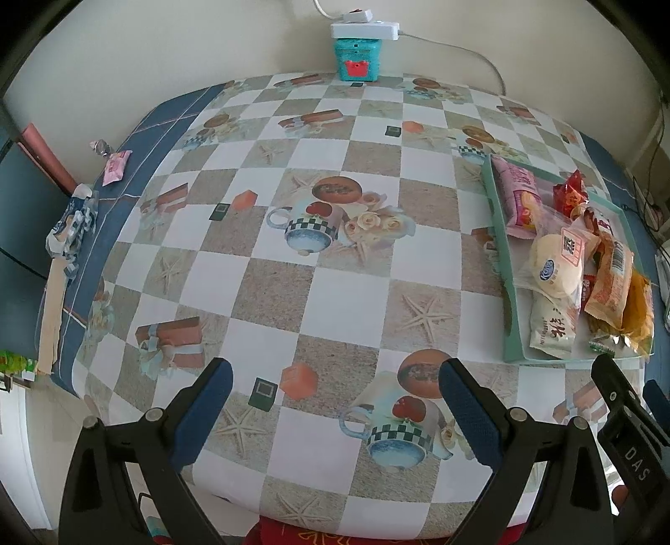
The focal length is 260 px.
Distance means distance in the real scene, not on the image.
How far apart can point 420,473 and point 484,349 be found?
114mm

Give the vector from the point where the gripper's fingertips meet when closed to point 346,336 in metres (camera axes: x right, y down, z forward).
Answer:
(0.010, 0.004, 0.072)

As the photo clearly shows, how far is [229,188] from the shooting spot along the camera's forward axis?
10.84 inches

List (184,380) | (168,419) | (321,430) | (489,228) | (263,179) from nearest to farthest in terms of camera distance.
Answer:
1. (168,419)
2. (321,430)
3. (184,380)
4. (489,228)
5. (263,179)

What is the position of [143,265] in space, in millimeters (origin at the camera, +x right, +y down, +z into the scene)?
(-231, -28, 250)

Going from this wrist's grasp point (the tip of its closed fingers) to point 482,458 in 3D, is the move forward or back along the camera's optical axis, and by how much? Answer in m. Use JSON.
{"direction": "back", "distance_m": 0.069}

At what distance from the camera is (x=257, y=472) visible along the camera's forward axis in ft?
0.529

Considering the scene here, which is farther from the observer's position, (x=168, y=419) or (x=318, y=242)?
(x=318, y=242)

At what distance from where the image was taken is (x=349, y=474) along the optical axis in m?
0.158

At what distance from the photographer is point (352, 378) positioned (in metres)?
0.189

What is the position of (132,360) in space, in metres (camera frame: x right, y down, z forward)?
(-0.217, 0.077, 0.206)

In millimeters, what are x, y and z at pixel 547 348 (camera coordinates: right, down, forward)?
(187, 52, 163)

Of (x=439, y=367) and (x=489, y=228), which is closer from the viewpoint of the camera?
(x=439, y=367)

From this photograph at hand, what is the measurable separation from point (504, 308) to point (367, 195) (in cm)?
17.5

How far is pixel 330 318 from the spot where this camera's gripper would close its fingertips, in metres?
0.079

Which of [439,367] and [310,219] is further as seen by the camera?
[310,219]

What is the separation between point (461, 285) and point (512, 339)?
0.067 metres

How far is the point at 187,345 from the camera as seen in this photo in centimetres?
20.9

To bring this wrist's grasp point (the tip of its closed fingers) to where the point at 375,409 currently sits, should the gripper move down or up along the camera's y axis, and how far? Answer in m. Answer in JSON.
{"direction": "down", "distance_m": 0.057}

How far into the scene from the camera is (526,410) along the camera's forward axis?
0.159m

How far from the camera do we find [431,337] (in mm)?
195

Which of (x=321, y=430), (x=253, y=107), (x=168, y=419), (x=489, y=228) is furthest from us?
(x=253, y=107)

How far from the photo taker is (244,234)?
0.813 feet

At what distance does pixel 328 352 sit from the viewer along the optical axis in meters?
0.199

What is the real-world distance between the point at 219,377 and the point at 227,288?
0.150 meters

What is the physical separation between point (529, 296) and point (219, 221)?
328 millimetres

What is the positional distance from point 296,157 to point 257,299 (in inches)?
7.16
